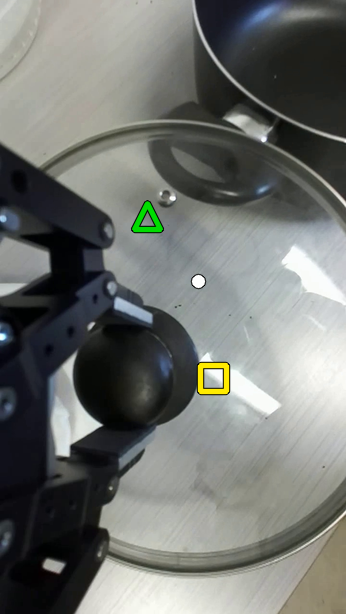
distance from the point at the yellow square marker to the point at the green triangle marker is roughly 15.4 cm
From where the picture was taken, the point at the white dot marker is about 30.0 cm away.
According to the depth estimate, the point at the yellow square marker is 27.9 cm from the camera.
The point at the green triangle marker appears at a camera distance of 31.7 cm.
